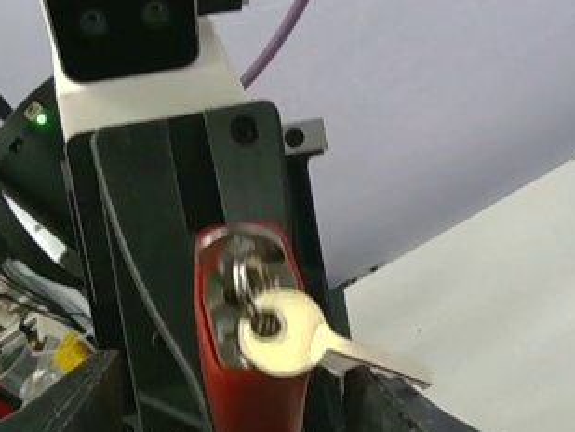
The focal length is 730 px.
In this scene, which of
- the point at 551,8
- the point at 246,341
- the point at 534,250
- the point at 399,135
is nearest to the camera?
the point at 246,341

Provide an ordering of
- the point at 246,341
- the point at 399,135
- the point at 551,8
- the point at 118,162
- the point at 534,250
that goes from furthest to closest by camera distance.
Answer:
1. the point at 399,135
2. the point at 551,8
3. the point at 534,250
4. the point at 118,162
5. the point at 246,341

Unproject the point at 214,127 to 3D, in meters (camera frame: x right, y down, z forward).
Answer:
(-0.020, -0.024, 0.202)

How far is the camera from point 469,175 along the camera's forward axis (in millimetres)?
904

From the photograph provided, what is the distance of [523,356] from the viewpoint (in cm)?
64.9

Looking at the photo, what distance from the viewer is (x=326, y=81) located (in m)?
0.841

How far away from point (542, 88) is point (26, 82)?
587mm

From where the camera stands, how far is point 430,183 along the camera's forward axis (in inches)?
35.70

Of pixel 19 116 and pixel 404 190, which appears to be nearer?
pixel 19 116

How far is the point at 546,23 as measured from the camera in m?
0.819

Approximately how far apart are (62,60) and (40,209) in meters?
0.087

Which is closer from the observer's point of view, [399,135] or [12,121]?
[12,121]

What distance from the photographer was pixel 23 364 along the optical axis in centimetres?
122.5

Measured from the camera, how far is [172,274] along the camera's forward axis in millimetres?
185

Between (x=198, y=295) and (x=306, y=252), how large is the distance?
0.097m

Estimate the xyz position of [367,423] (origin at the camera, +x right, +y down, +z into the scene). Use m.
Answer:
(0.013, 0.033, 0.114)

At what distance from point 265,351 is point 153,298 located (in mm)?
68

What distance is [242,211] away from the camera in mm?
197

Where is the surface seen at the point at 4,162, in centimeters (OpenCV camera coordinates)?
(-10.9, -2.0, 27.6)

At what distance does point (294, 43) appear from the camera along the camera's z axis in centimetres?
81.9

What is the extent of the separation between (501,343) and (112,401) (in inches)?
23.64

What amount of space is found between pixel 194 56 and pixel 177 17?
0.58 inches

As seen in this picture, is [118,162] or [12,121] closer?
[118,162]
